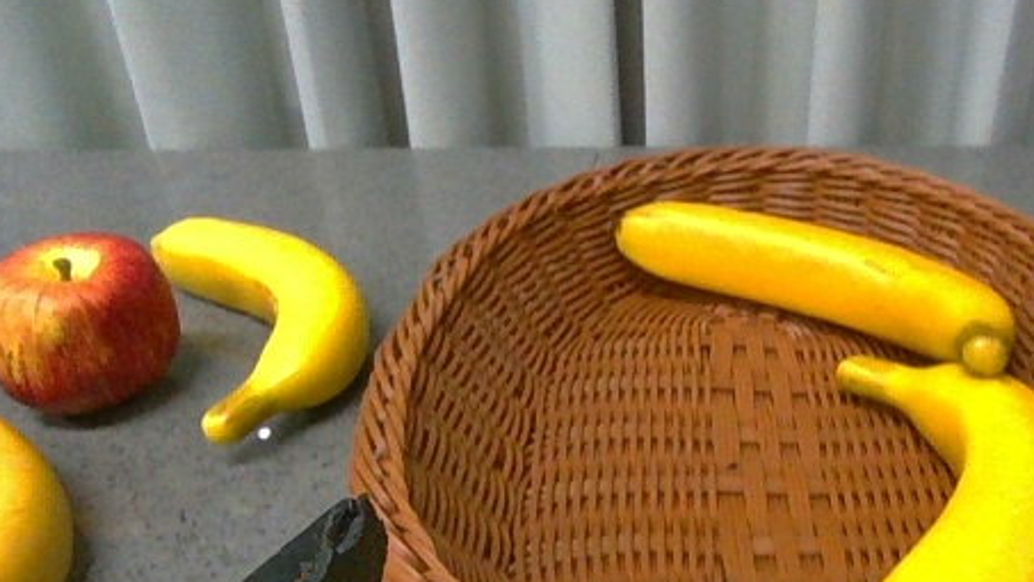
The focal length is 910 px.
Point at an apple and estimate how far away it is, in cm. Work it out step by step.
Position in the image: (74, 322)
Endpoints: (50, 239), (107, 410)
Apparent size = √((107 - 50)² + (410 - 239)²) = 180 px
Physical size ≈ 7.4 cm
Distance from the camera = focal length · physical size / apparent size = 910 · 7.4 / 180 = 37.4 cm
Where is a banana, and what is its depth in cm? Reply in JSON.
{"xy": [270, 300], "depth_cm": 41.9}
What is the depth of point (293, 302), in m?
0.397
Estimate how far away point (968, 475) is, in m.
0.279
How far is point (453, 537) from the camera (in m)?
0.272
